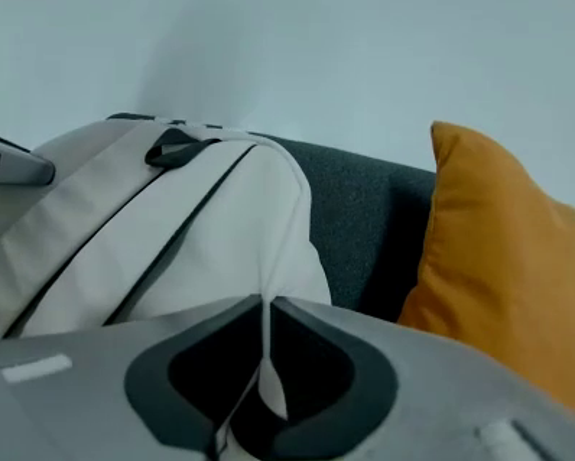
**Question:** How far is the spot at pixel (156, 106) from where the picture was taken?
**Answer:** 12.2 inches.

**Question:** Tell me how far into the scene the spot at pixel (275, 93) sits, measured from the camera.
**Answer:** 10.2 inches.

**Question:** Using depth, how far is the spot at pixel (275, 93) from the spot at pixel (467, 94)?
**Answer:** 10.1 inches.

